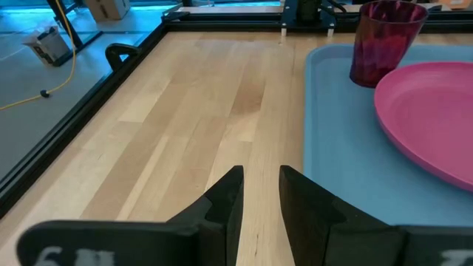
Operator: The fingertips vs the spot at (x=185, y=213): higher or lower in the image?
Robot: Higher.
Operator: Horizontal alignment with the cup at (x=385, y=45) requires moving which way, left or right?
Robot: Right.
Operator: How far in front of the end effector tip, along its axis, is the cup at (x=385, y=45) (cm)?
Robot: 28.2 cm.
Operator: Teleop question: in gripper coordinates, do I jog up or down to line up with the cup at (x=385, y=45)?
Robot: Up.
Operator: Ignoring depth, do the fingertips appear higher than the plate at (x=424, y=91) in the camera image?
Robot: No.
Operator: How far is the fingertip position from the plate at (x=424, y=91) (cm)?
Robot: 40.6 cm.
